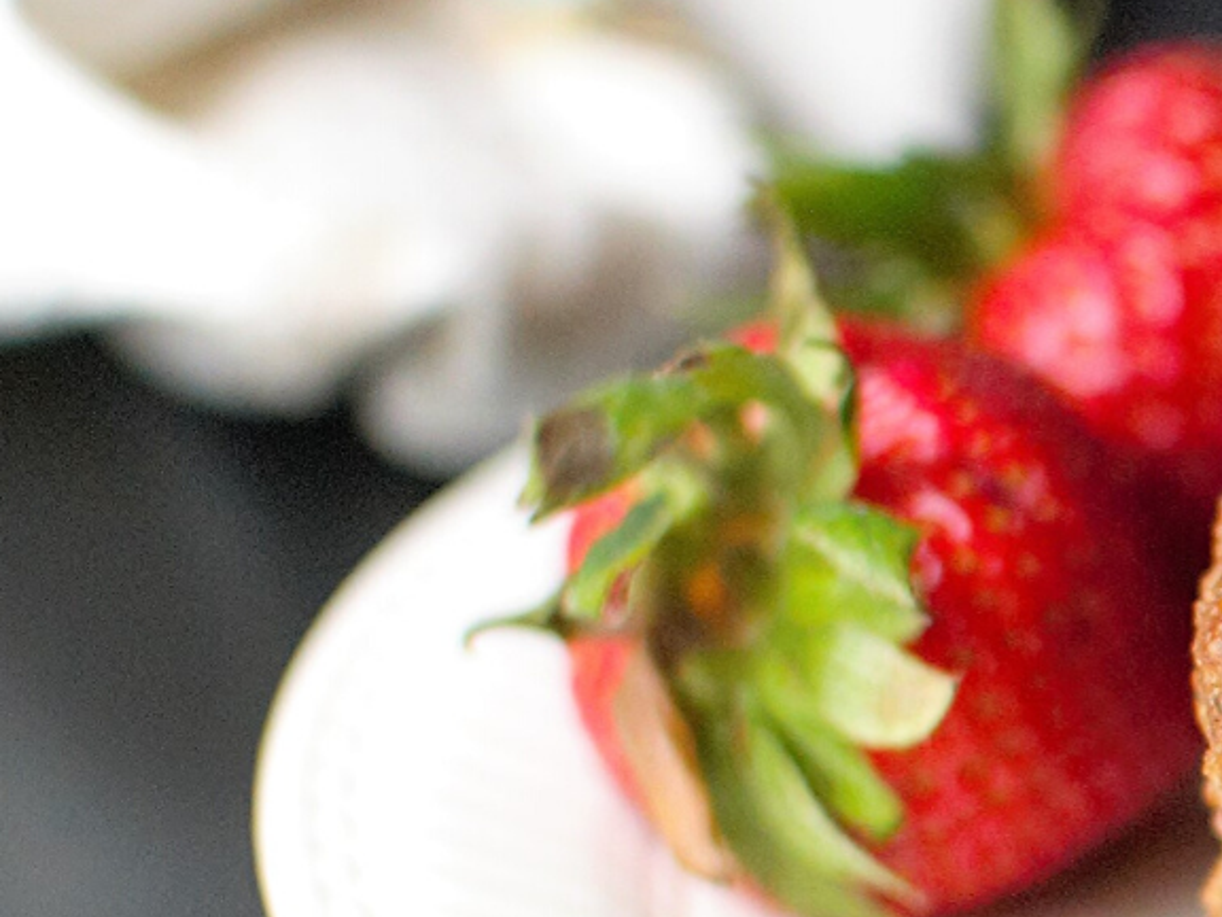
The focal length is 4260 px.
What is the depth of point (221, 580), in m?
0.38
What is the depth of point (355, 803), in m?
0.31
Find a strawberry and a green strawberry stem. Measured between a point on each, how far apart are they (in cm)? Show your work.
Strawberry: pixel (864, 618), depth ~ 28.9 cm
Green strawberry stem: pixel (756, 597), depth ~ 29.8 cm
Difference in the image plane ~ 0.8 cm
Depth difference = 29.8 - 28.9 = 0.9 cm
Distance = sqrt(difference in the image plane**2 + depth difference**2) = sqrt(0.8**2 + 0.9**2) = 1.2 cm
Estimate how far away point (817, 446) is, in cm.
29.8
